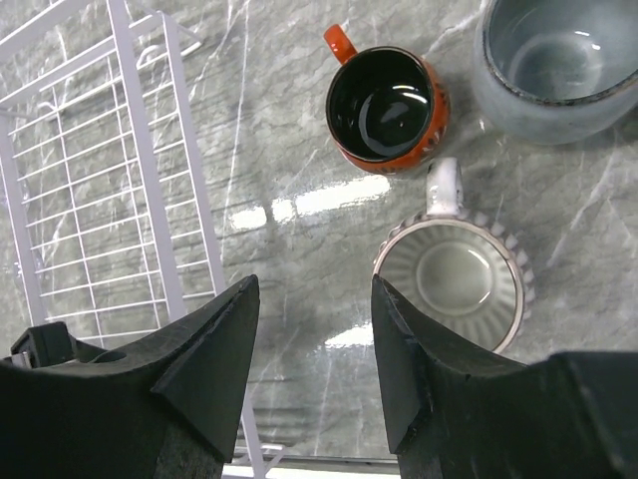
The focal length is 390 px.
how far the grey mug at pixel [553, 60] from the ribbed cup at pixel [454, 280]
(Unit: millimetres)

Just about 164 millimetres.

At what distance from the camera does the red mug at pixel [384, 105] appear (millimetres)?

I'd estimate 293 millimetres.

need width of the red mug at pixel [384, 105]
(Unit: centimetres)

I'd say 7.7 centimetres.

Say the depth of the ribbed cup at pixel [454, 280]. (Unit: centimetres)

About 29.3 centimetres from the camera.

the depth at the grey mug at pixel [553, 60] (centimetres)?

Roughly 25.8 centimetres from the viewpoint.

